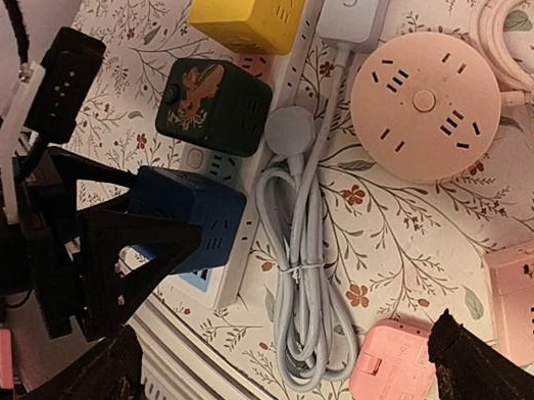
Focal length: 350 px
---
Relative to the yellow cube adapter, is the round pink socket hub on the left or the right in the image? right
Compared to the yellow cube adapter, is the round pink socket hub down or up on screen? down
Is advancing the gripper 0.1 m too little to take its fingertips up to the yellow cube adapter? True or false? True.
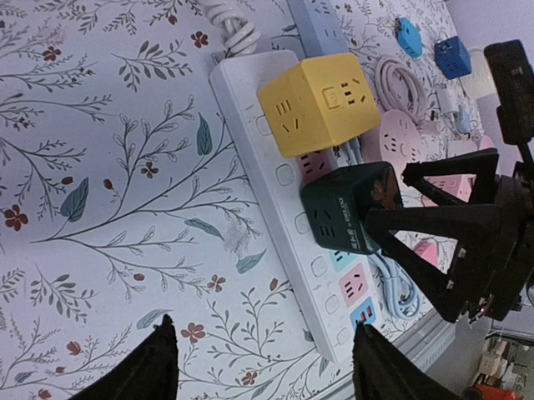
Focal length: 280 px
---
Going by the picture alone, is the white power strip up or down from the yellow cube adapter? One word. down
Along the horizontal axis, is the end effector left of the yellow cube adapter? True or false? True.
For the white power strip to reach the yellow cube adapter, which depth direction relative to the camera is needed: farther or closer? closer
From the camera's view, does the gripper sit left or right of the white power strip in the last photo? left
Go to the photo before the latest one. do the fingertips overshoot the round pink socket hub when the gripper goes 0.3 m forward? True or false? True.
